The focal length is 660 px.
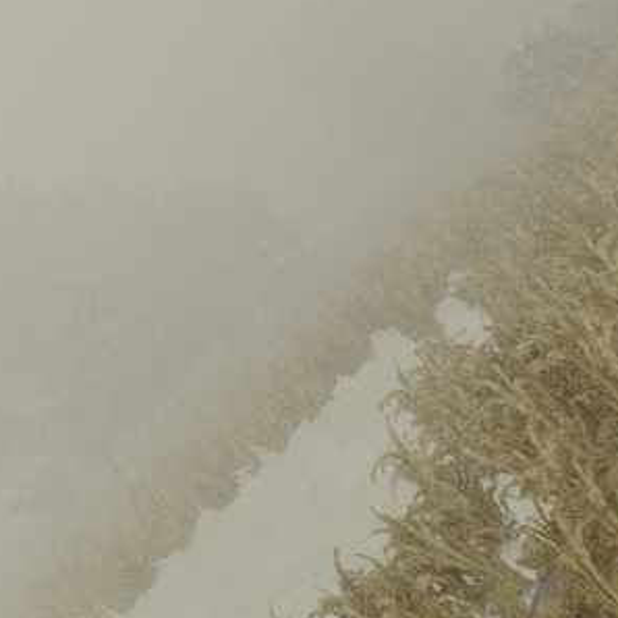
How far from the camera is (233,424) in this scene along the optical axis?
78.4ft

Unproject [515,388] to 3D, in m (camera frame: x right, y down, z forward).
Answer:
(2.26, 0.89, 7.94)

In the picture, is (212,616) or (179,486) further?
(179,486)

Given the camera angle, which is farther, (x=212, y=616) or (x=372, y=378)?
(x=372, y=378)

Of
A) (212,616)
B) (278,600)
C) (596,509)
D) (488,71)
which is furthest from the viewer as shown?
(488,71)

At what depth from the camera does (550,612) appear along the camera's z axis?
6.55 m

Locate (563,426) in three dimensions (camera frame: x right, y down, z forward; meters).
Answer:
(2.70, 1.27, 7.76)

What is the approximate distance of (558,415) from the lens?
26.6 ft

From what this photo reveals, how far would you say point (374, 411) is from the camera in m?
18.0

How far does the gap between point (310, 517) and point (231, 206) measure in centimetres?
3307

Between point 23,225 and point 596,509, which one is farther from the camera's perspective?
point 23,225

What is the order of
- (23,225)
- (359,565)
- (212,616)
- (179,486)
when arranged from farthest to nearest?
1. (23,225)
2. (179,486)
3. (212,616)
4. (359,565)

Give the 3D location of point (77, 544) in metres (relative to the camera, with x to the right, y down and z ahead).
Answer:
(-7.38, 7.44, 20.35)

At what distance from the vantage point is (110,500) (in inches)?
1241

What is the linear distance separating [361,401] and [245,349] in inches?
958

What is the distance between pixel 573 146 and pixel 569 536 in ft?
48.9

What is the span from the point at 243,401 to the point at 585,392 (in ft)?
53.2

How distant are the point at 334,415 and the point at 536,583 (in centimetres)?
1222

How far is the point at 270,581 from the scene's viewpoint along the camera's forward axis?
13861mm

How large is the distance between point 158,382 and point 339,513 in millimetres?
23069
